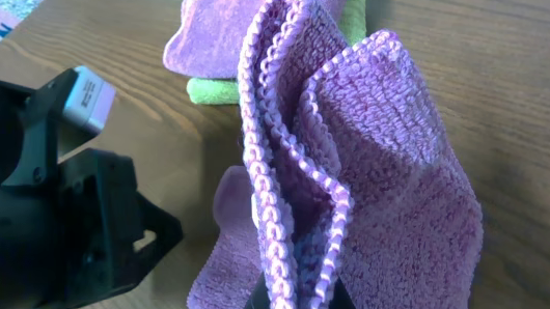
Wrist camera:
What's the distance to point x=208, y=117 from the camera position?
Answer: 31.6 cm
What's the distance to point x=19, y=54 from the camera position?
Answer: 53.1 cm
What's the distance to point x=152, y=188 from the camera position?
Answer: 29.8 cm
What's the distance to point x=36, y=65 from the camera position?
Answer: 49.3 cm
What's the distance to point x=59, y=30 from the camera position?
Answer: 52.4 cm
